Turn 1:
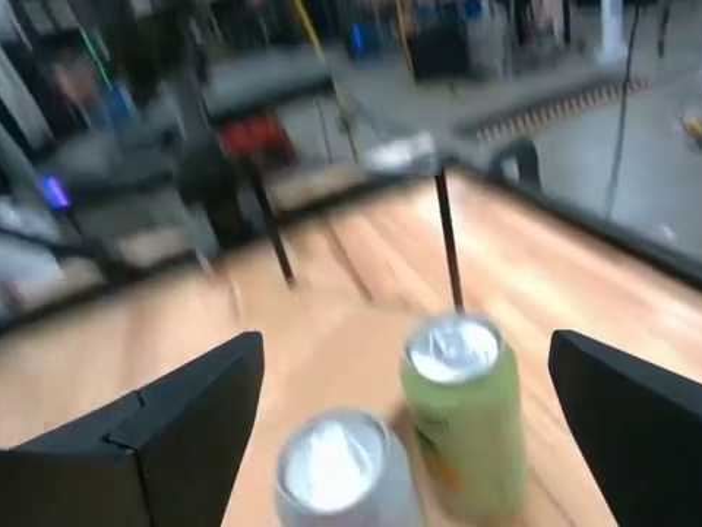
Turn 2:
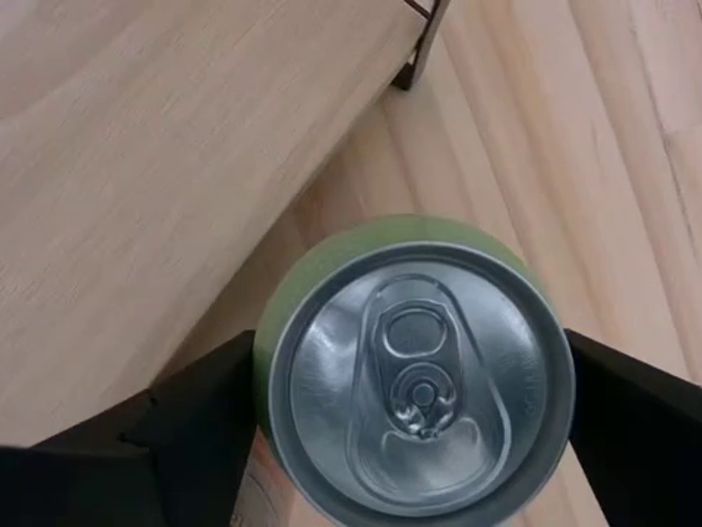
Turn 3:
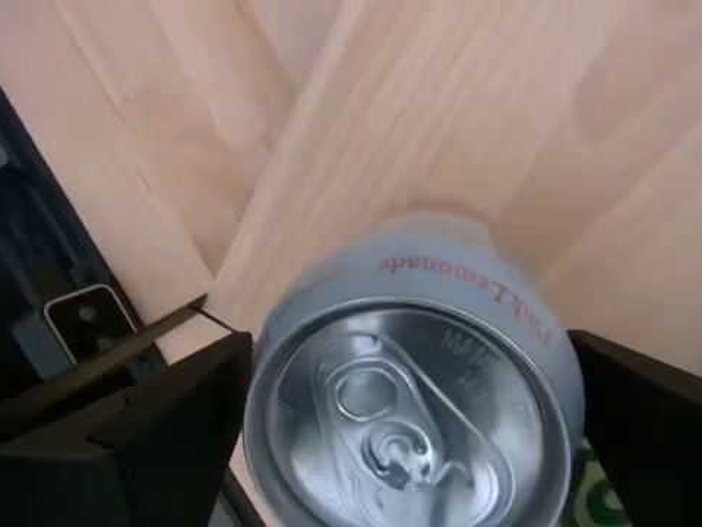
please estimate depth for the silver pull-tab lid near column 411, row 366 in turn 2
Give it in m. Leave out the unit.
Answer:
0.083
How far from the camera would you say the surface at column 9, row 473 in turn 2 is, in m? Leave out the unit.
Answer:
0.041
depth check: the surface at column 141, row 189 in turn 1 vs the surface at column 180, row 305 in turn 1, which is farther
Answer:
surface at column 141, row 189 in turn 1
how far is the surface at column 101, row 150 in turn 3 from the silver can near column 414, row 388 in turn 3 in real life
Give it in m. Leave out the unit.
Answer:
0.236
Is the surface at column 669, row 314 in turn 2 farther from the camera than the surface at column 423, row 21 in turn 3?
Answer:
yes
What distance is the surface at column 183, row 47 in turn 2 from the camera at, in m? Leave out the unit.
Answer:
0.161
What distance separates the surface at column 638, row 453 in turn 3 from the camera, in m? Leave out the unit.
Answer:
0.079
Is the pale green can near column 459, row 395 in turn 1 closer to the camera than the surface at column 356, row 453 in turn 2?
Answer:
no
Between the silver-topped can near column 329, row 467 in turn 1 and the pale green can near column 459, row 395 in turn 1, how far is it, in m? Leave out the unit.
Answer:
0.074
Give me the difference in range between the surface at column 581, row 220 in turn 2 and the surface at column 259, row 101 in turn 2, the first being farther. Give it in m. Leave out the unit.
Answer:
0.044
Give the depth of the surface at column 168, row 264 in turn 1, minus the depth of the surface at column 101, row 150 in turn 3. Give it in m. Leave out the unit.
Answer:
0.453
